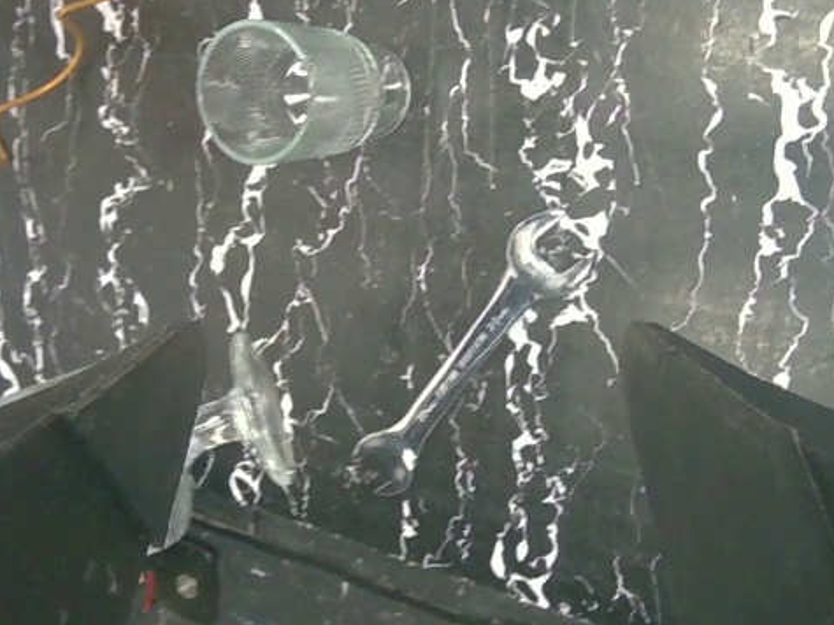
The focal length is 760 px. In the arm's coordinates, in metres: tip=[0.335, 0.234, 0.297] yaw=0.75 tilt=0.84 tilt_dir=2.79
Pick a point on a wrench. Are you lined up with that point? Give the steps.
Wrench: at (385, 453)
Spot straight below the gripper: (655, 205)
Error right in the image ≈ -0.164 m
Error up in the image ≈ -0.169 m
Image right, in the arm's axes = (cos(yaw), sin(yaw)) = (cos(0.75), sin(0.75)) = (0.732, 0.682)
Image up, in the arm's axes = (-sin(yaw), cos(yaw)) = (-0.682, 0.732)
Move = error right × image right + error up × image up = -0.164 × (0.732, 0.682) + (-0.169) × (-0.682, 0.732) = (-0.005, -0.236) m
Target = tip + move = (0.335, 0.234) + (-0.005, -0.236) = (0.330, -0.002) m
Length of the move = √((-0.005)² + (-0.236)²) = 0.236 m
Lined up (within 0.02 m)? 0.236 ≥ 0.02, so no
